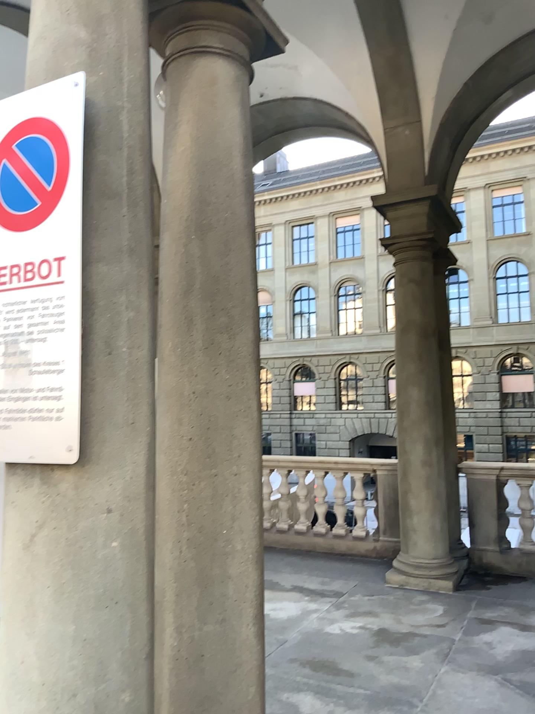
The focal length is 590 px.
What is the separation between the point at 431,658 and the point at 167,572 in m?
2.40

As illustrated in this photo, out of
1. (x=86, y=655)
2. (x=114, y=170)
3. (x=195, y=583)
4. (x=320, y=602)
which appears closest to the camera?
(x=86, y=655)

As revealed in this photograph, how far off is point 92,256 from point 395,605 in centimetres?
401

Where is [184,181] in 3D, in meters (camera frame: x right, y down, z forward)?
(-0.31, -0.63, 2.23)

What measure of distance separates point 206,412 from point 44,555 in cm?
79

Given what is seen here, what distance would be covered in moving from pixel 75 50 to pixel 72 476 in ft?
3.88

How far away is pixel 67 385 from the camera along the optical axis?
1.49m

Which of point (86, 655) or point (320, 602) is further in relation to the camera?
point (320, 602)

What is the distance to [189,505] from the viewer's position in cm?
209

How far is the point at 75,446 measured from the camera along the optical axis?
148 cm

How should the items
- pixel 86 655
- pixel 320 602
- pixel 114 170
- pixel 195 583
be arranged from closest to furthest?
pixel 86 655, pixel 114 170, pixel 195 583, pixel 320 602

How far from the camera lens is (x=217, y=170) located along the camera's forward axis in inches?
89.6

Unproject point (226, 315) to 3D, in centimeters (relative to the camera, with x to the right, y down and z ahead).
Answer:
(-15, -13, 222)

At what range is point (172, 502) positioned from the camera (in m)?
2.06

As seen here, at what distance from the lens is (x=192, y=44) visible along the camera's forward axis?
7.61 feet

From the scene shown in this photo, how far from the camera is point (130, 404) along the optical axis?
169cm

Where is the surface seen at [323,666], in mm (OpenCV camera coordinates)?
(338, 1887, 3523)

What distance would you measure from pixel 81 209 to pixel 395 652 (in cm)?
338

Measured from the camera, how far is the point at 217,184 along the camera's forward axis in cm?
227

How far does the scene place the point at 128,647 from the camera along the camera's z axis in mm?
1571

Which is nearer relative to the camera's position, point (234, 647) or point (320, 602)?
point (234, 647)

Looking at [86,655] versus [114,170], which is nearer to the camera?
[86,655]

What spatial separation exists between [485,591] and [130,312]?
4.46 m
